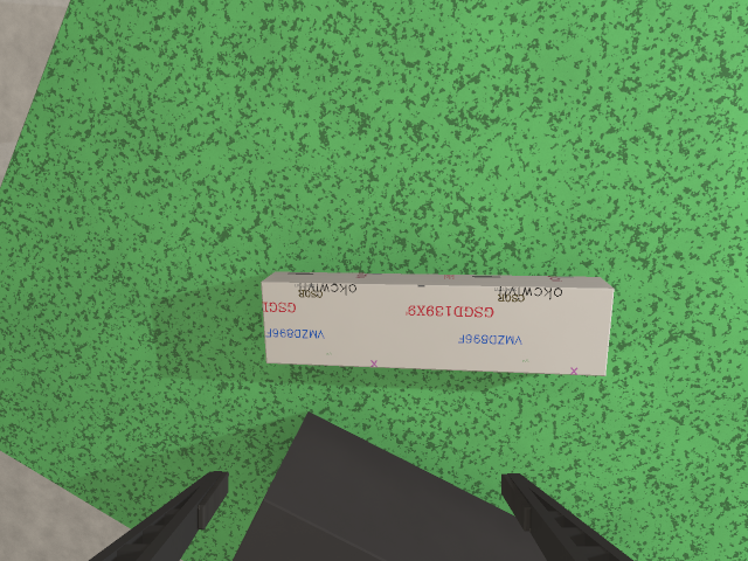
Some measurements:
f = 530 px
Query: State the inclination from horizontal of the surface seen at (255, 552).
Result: 0 degrees
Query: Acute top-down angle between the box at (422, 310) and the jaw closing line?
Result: 2 degrees
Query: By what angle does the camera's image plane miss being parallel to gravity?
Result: 74 degrees
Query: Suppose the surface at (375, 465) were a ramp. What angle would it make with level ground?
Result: 90 degrees
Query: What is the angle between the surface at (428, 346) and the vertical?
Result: 90 degrees
